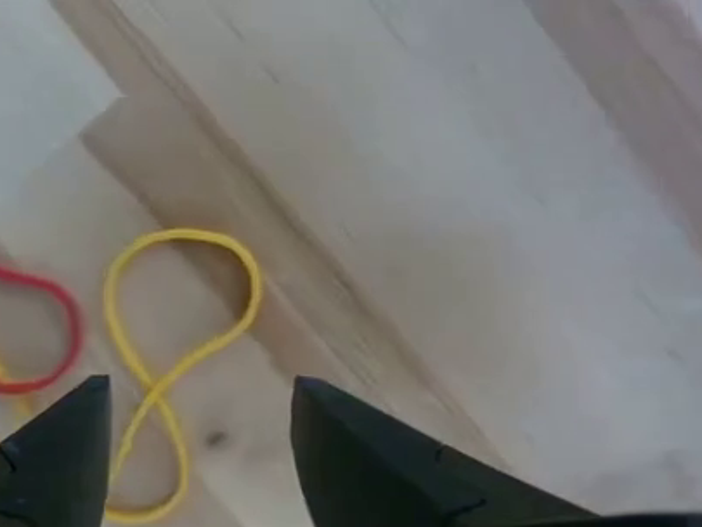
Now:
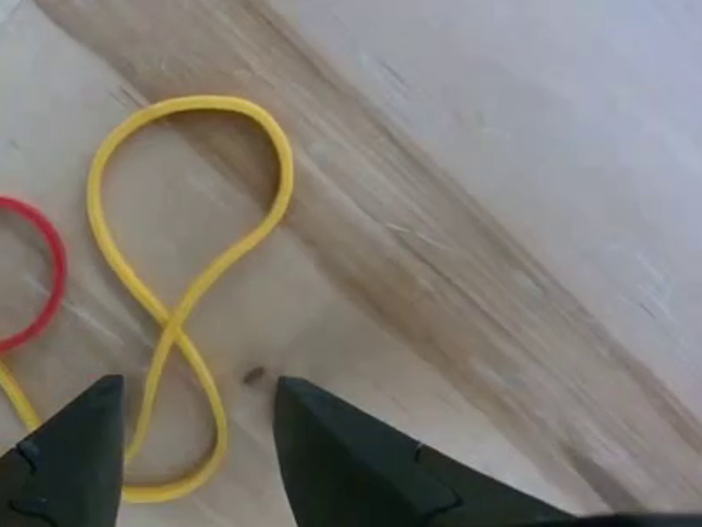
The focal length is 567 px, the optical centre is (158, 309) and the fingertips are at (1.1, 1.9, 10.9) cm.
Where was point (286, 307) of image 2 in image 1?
[244, 391]
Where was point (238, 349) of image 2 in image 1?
[203, 417]
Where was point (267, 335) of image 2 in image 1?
[227, 410]
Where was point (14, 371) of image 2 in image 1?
[33, 408]
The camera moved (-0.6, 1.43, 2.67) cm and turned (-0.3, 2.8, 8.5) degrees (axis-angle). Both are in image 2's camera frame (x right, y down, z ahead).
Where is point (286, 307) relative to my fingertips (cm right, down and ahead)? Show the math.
In image 1: (244, 391)
Lens distortion: small
With the camera's turn undone = (244, 391) rotated by (0.3, -2.8, -8.5) degrees = (227, 376)
Parallax in y = 376 - 307 = 69 px
Pixels from centre = 376 - 309 = 67 px
Depth = (focal length * move down - pixels from centre * move ahead) / parallax = (567 * 1.43 - 67 * 2.67) / 69 = (810.81 - 178.89) / 69 = 631.92 / 69 = 9.2 cm
Right of the camera = (x - centre x) * depth / focal length = (286 - 158) * 9.2 / 567 = 2.1 cm
Down from the camera = (y - centre y) * depth / focal length = (307 - 309) * 9.2 / 567 = 0.0 cm
Offset = (right, down, depth) - fingertips = (2.1, 0.0, 9.2) - (1.1, 1.9, 10.9) = (1.0, -1.9, -1.7) cm
Between the fingers? no
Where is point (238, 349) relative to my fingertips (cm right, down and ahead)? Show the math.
In image 1: (203, 417)
Lens distortion: small
With the camera's turn undone = (203, 417) rotated by (0.3, -2.8, -8.5) degrees = (190, 408)
Parallax in y = 408 - 349 = 59 px
Pixels from centre = 408 - 309 = 99 px
Depth = (focal length * move down - pixels from centre * move ahead) / parallax = (567 * 1.43 - 99 * 2.67) / 59 = (810.81 - 264.33) / 59 = 546.48 / 59 = 9.3 cm
Right of the camera = (x - centre x) * depth / focal length = (238 - 158) * 9.3 / 567 = 1.3 cm
Down from the camera = (y - centre y) * depth / focal length = (349 - 309) * 9.3 / 567 = 0.7 cm
Offset = (right, down, depth) - fingertips = (1.3, 0.7, 9.3) - (1.1, 1.9, 10.9) = (0.2, -1.2, -1.6) cm
Between the fingers? maybe
